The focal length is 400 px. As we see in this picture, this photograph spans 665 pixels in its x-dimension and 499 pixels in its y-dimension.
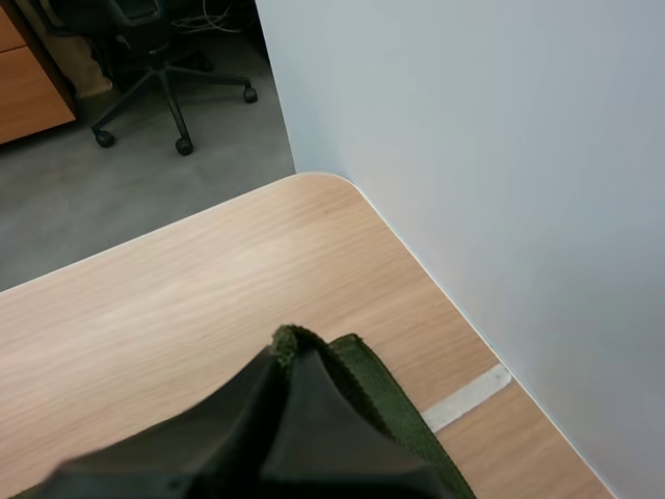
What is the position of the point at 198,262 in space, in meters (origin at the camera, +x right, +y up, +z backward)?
(-0.103, -0.007, -0.301)

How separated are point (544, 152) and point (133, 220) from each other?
4.848 ft

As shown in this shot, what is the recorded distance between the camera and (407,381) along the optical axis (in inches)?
9.16

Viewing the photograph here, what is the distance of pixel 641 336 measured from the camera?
0.130m

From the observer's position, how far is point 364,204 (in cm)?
32.1

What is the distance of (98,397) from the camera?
242 millimetres

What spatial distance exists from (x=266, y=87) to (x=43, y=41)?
978mm

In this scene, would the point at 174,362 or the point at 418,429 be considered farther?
the point at 174,362

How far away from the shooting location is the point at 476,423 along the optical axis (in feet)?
0.706

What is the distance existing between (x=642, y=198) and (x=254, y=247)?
0.806 ft

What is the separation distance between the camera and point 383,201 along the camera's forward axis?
283 millimetres

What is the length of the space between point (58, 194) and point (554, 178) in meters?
1.810

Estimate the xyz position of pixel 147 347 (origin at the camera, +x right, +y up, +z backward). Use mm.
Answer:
(-123, -62, -260)

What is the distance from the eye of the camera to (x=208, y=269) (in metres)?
0.296

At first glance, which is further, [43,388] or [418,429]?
[43,388]

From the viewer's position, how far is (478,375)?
9.07 inches

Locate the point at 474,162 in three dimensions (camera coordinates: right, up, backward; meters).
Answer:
(0.058, 0.038, -0.169)

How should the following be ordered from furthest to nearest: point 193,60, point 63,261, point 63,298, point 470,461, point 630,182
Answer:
point 193,60 → point 63,261 → point 63,298 → point 470,461 → point 630,182

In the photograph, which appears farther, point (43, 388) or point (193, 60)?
point (193, 60)

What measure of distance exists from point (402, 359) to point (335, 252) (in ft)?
0.307

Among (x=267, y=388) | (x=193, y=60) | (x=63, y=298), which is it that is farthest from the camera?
(x=193, y=60)

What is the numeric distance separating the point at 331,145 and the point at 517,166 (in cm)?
20.4

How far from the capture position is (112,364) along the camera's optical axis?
25.5 centimetres
